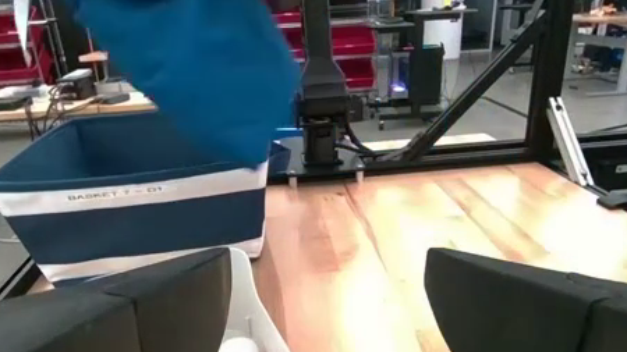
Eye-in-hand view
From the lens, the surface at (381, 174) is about 29 in away.
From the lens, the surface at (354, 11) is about 147 in away.
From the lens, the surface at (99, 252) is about 18 in away.
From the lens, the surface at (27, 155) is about 20 in away.
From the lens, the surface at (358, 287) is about 18 in away.
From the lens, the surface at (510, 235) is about 21 in away.
